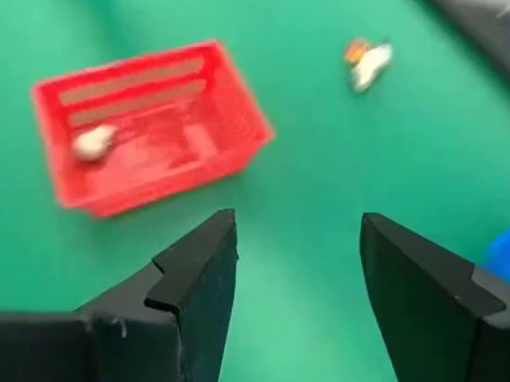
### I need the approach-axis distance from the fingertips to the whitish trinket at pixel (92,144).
Roughly 9 in.

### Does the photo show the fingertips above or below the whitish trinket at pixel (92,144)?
The fingertips appear below the whitish trinket at pixel (92,144) in the photo.

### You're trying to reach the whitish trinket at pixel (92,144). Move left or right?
Left, judging by the image.

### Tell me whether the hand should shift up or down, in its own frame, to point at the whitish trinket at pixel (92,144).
You'd move down.

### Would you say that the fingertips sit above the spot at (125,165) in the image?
No.

